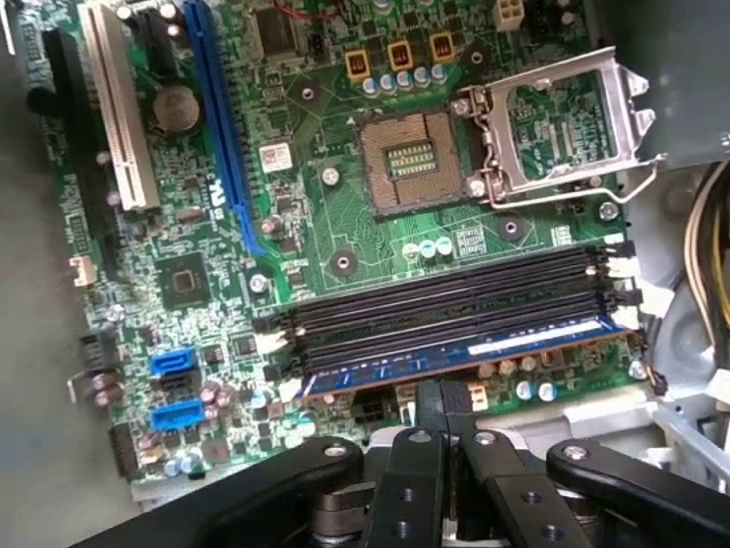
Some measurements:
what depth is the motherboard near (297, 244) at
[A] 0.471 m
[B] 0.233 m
[B]

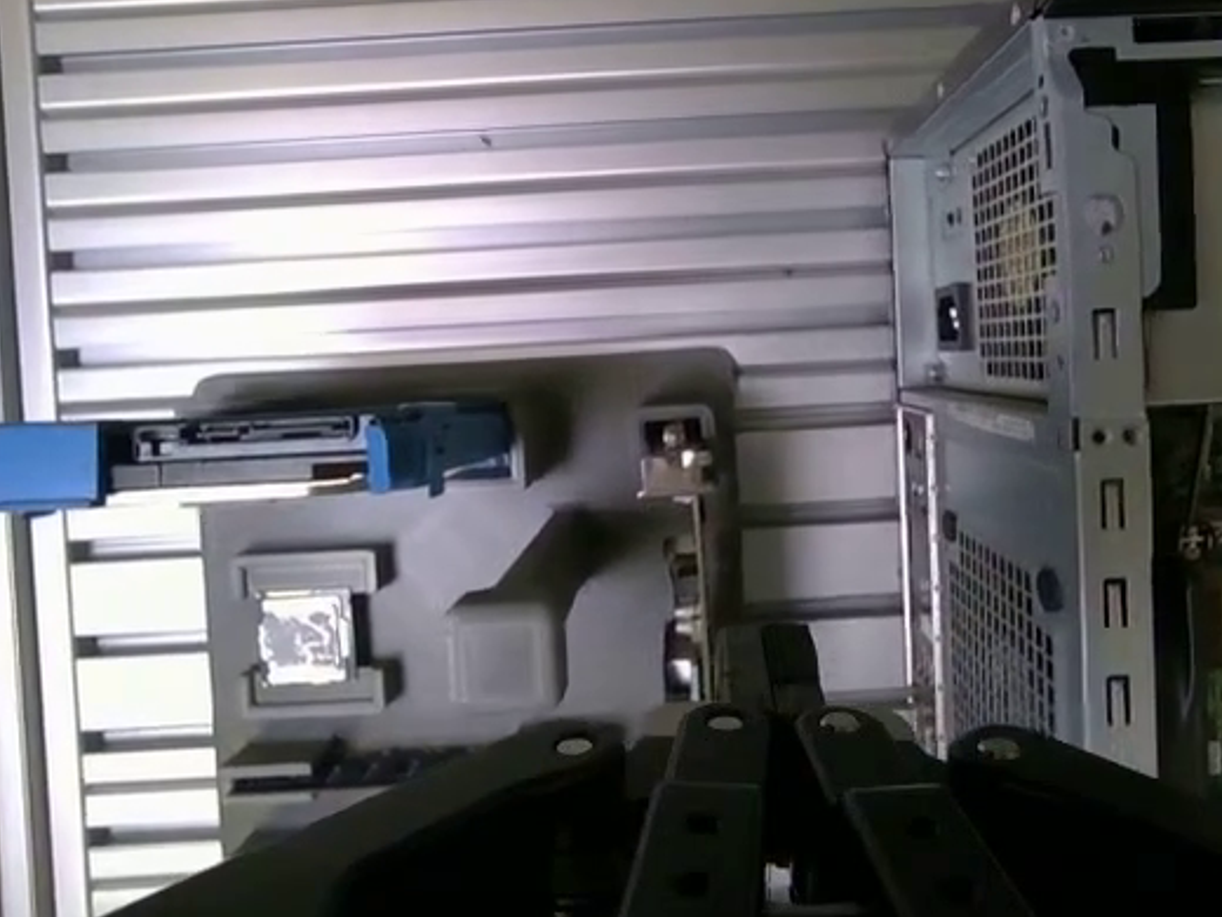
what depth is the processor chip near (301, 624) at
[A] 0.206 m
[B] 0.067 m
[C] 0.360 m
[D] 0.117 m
[C]

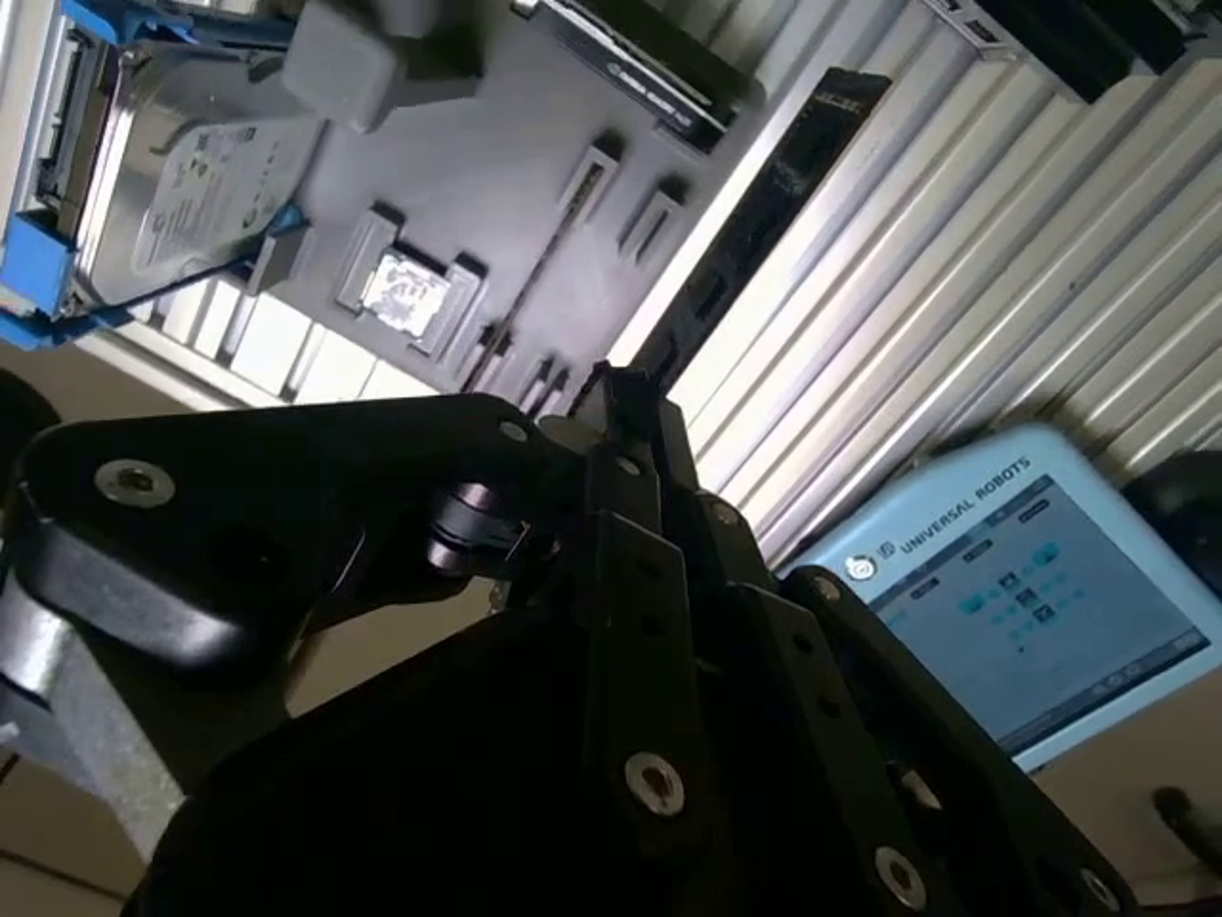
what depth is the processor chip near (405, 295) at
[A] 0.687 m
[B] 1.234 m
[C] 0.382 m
[C]

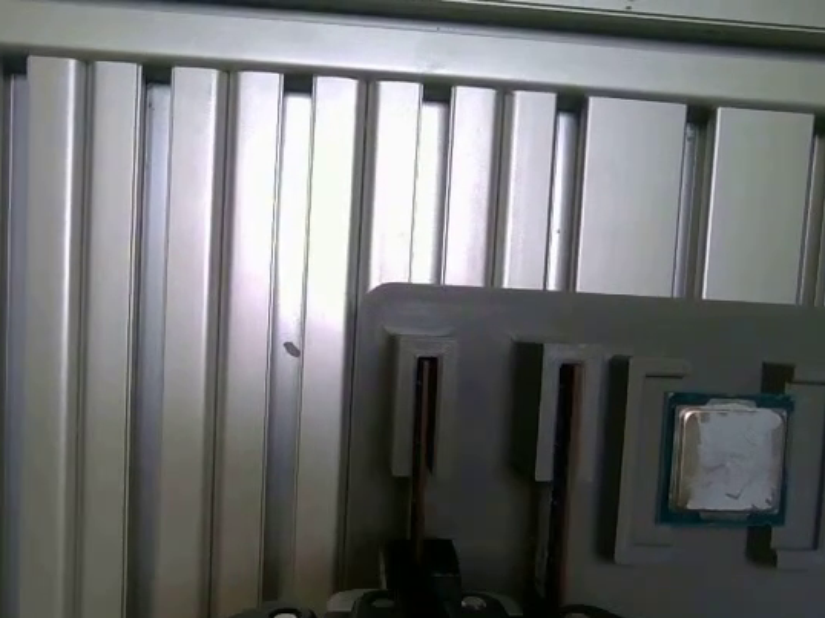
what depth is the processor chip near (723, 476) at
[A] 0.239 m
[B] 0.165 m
[B]

